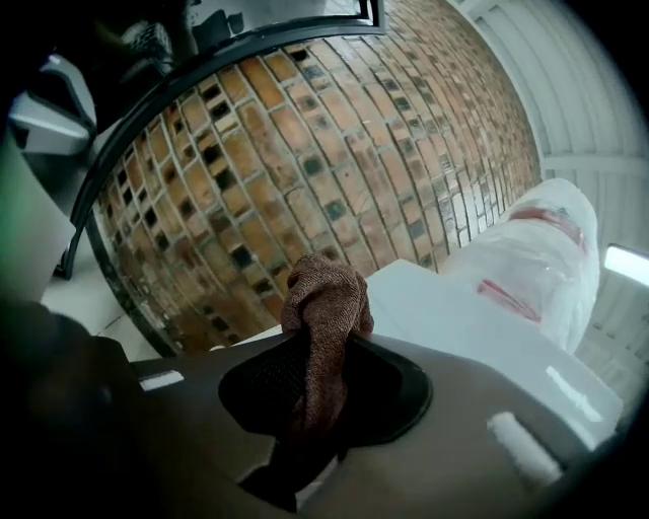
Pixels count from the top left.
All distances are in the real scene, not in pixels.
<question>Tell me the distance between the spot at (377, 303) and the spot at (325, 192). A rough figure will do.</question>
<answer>About 25 centimetres</answer>
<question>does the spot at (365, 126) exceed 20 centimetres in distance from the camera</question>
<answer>Yep</answer>
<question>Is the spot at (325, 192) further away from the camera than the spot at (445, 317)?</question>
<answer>Yep</answer>
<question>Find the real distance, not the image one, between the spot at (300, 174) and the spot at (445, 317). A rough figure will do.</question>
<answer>About 33 centimetres</answer>
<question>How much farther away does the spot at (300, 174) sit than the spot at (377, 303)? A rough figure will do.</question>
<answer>About 14 centimetres</answer>
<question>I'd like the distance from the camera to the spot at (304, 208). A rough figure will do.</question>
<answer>About 32 centimetres</answer>
